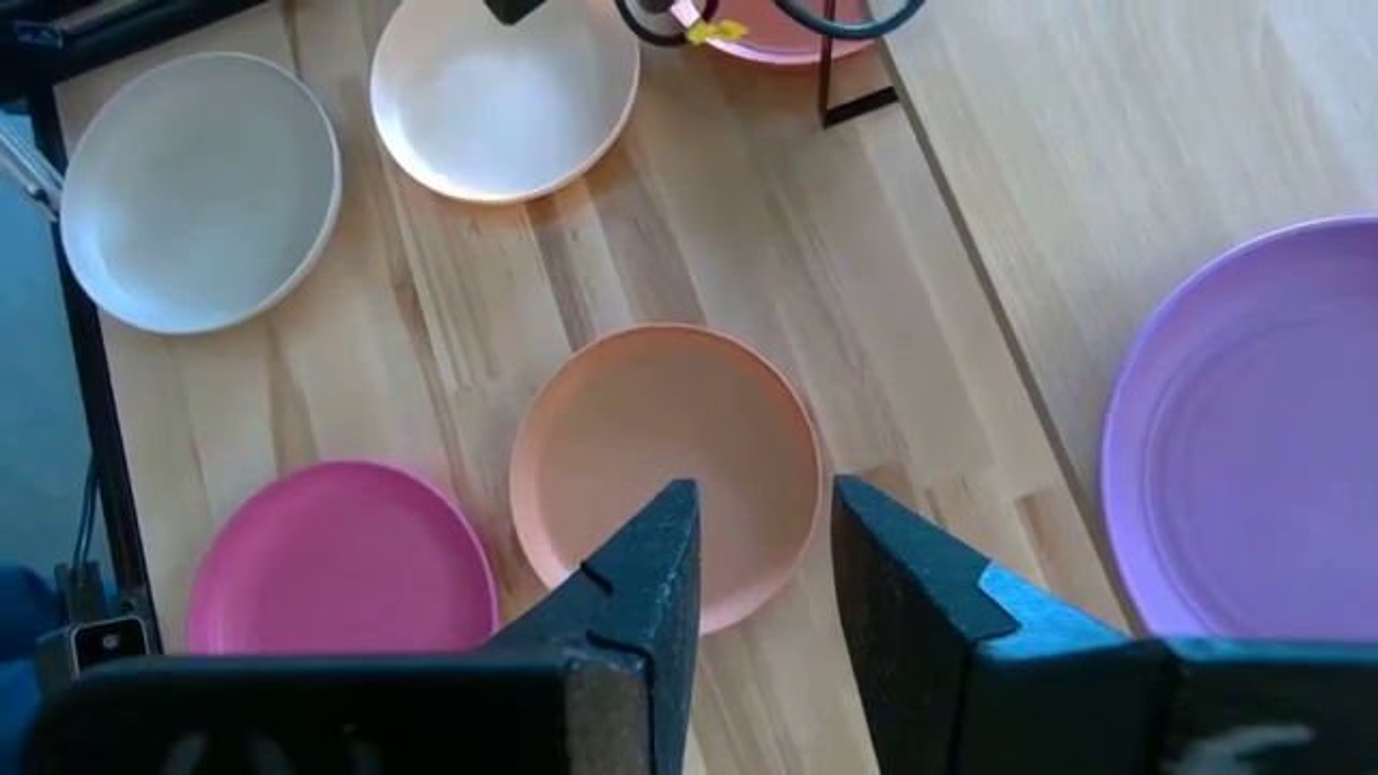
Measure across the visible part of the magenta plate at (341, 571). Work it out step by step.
Physical span ~ 17.6 cm
Edges: (205, 557), (483, 557)
Span in pixels = 483 - 205 = 278 px
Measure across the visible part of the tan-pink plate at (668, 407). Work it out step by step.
Physical span ~ 18.7 cm
Edges: (523, 426), (816, 514)
Span in pixels = sqrt((816 - 523)**2 + (514 - 426)**2) = 306 px
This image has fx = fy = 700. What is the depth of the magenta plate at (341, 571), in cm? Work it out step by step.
Distance from the camera = focal length * physical span / span in pixels = 700 * 17.6 / 278 = 44.3 cm
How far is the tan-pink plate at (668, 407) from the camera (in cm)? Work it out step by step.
Distance from the camera = focal length * physical span / span in pixels = 700 * 18.7 / 306 = 42.8 cm
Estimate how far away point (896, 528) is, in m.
0.084
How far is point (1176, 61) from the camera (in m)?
0.291
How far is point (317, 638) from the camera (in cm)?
43.7
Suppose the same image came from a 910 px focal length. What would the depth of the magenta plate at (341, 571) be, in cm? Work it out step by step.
Distance from the camera = focal length * physical span / span in pixels = 910 * 17.6 / 278 = 57.6 cm
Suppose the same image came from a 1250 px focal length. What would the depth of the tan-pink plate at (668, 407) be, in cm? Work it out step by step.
Distance from the camera = focal length * physical span / span in pixels = 1250 * 18.7 / 306 = 76.4 cm
